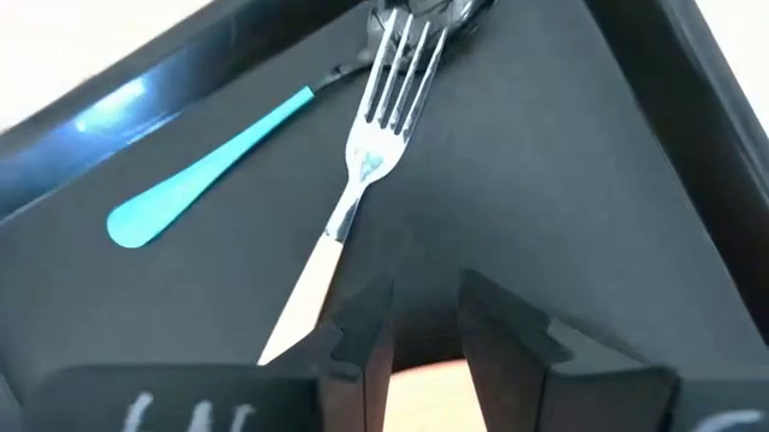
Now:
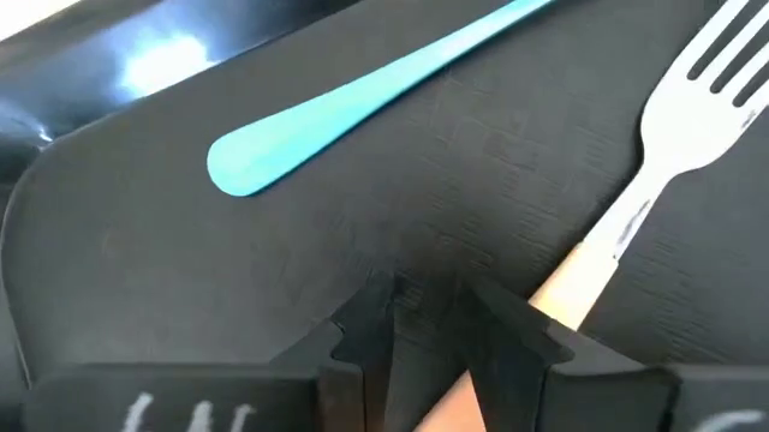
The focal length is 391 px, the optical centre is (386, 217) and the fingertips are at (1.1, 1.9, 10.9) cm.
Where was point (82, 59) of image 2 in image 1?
[15, 165]
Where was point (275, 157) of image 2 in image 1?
[155, 217]
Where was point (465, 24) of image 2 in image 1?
[262, 117]
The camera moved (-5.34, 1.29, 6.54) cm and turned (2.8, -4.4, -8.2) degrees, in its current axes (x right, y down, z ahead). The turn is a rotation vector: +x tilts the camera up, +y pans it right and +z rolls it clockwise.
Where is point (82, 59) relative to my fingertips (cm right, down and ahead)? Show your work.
In image 1: (15, 165)
Lens distortion: small
Corrected for the turn = (15, 165) rotated by (-2.8, 4.4, 8.2) degrees = (80, 141)
Parallax in y = 141 - 59 = 82 px
Pixels from centre = 141 - 217 = -76 px
Depth = (focal length * move down - pixels from centre * move ahead) / parallax = (391 * 1.29 - (-76) * 6.54) / 82 = (504.39 - (-497.04)) / 82 = 1001.43 / 82 = 12.2 cm
Right of the camera = (x - centre x) * depth / focal length = (82 - 386) * 12.2 / 391 = -9.5 cm
Down from the camera = (y - centre y) * depth / focal length = (59 - 217) * 12.2 / 391 = -4.9 cm
Offset = (right, down, depth) - fingertips = (-9.5, -4.9, 12.2) - (1.1, 1.9, 10.9) = (-10.6, -6.8, 1.3) cm
Would closing now pinch that exact spot? no
